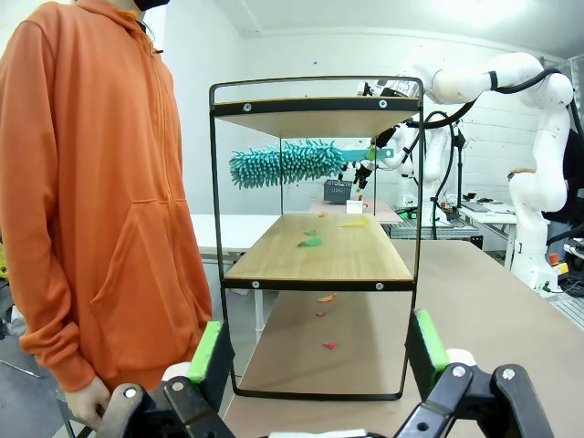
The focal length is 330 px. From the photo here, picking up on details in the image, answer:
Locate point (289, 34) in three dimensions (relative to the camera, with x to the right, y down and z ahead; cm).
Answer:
(-10.1, -228.1, 325.1)

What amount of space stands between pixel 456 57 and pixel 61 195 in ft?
13.345

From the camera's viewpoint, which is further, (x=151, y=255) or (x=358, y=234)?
(x=358, y=234)

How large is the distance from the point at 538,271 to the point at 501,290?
1.093 ft

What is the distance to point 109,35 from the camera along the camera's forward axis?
37.0 cm

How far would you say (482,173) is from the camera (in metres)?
3.354

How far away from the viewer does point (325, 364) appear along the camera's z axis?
0.441 m

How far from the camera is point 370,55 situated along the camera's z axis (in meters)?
3.236

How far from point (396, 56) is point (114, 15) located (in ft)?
11.746

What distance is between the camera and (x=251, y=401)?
0.367 meters

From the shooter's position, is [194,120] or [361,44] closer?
[194,120]

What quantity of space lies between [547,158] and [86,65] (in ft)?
3.555

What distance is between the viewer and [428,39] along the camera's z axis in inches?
123.53

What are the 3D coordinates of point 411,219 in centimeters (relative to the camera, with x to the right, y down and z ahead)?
(79.2, -11.6, 222.8)

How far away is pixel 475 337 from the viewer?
0.474 meters

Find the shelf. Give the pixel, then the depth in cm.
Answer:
[320, 259], 38.6 cm

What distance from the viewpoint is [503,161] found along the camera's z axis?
330.0cm

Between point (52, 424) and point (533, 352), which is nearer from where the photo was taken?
point (533, 352)
